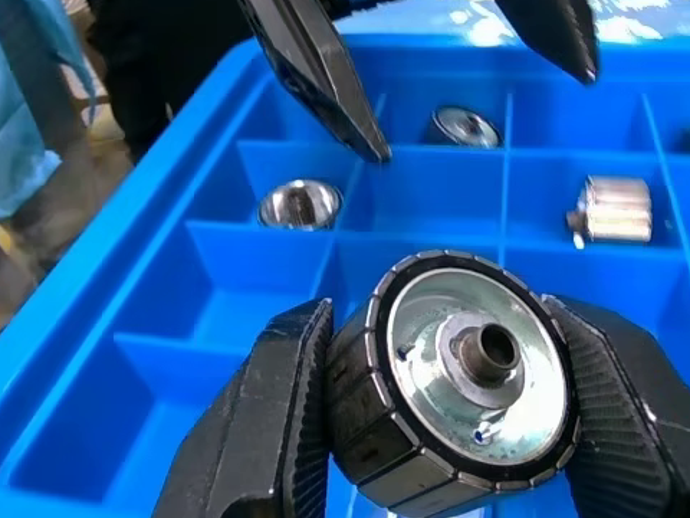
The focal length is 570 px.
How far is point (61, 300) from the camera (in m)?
0.149
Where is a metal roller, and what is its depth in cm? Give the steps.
Position in the image: (453, 412)
Opposite edges: (423, 254), (469, 510)
Span in pixels = √((469 - 423)² + (510 - 254)²) = 260 px
Real span ≈ 3.7 cm
Distance from the camera = focal length · real span / span in pixels = 570 · 3.7 / 260 = 8.1 cm
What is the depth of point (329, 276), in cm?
18.1
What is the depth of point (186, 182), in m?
0.200
